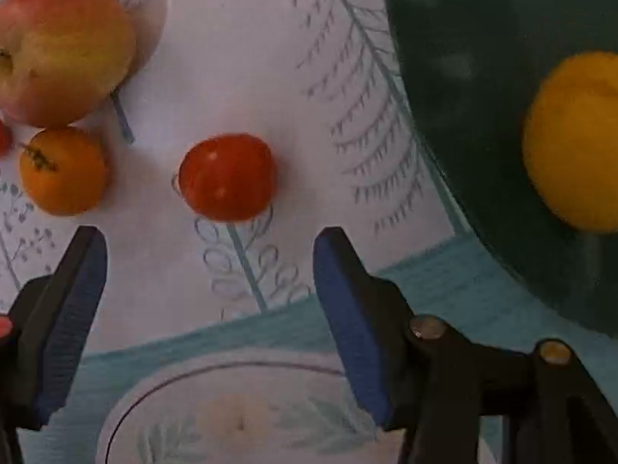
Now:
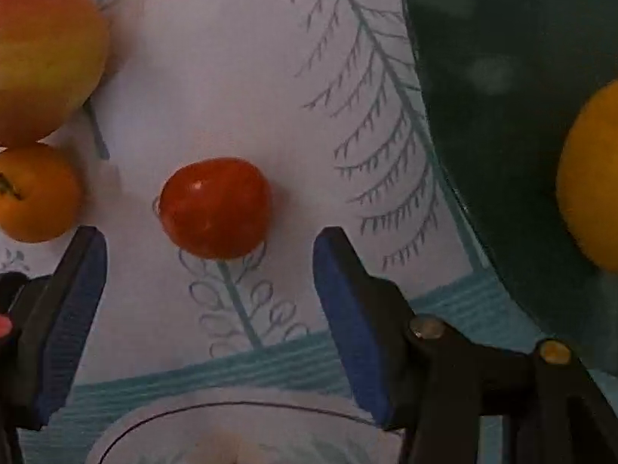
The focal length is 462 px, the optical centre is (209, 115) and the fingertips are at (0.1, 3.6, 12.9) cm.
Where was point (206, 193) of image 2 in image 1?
[220, 163]
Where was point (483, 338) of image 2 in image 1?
[473, 310]
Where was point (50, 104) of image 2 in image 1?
[83, 91]
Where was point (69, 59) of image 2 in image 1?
[101, 51]
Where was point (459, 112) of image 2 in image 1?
[437, 94]
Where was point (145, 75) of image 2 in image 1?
[166, 68]
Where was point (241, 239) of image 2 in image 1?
[251, 203]
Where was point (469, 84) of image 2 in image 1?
[444, 69]
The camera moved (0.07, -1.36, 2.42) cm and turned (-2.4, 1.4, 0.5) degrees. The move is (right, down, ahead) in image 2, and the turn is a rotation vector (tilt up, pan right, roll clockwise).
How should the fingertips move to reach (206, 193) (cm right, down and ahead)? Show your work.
Same point in image 1: (220, 163)
Lens distortion: small
Without the rotation = (220, 163) rotated by (2.4, -1.4, -0.5) degrees = (209, 143)
Disparity in y = 143 - 193 = -50 px
Pixels from centre = 143 - 115 = 28 px
Depth = (focal length · move down - pixels from centre · move ahead) / disparity = (462 · (-1.36) - 28 · 2.42) / (-50) = (-628.32 - 67.76) / (-50) = -696.08 / (-50) = 13.9 cm
Right of the camera = (x - centre x) · depth / focal length = (206 - 209) · 13.9 / 462 = -0.1 cm
Down from the camera = (y - centre y) · depth / focal length = (193 - 115) · 13.9 / 462 = 2.3 cm
Offset = (right, down, depth) - fingertips = (-0.1, 2.3, 13.9) - (0.1, 3.6, 12.9) = (-0.2, -1.3, 1.0) cm
Between the fingers? maybe
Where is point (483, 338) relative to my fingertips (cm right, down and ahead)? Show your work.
Same point in image 1: (473, 310)
Lens distortion: too large to triangulate
Estimated depth ≈ 12.0 cm
Right of the camera ≈ 9.1 cm
Down from the camera ≈ 7.3 cm
Offset = (right, down, depth) - fingertips = (9.1, 7.3, 12.0) - (0.1, 3.6, 12.9) = (9.0, 3.7, -0.9) cm
Between the fingers? no
